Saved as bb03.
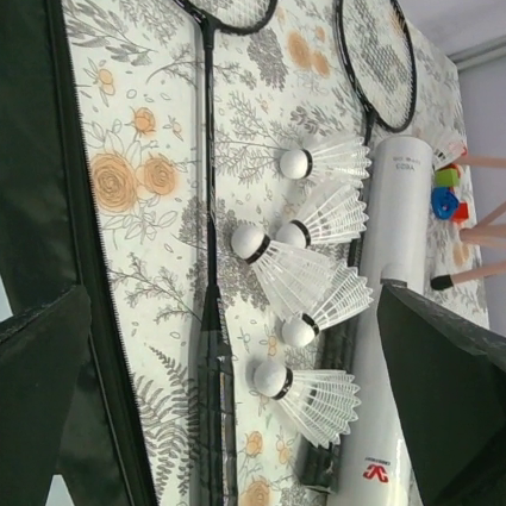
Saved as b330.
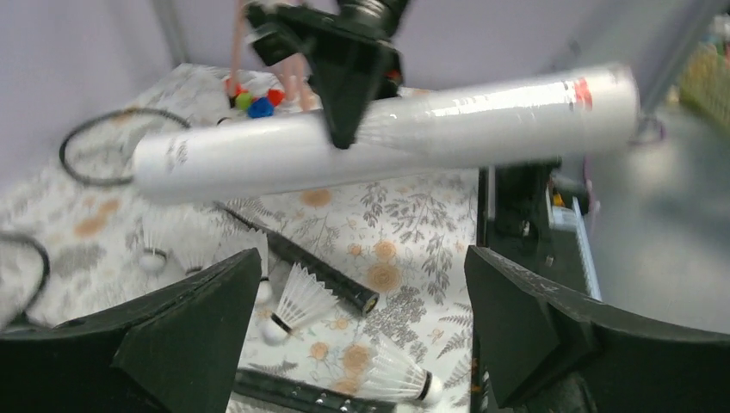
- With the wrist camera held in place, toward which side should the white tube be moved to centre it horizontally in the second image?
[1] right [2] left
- [2] left
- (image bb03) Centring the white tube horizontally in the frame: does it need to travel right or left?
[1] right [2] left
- [2] left
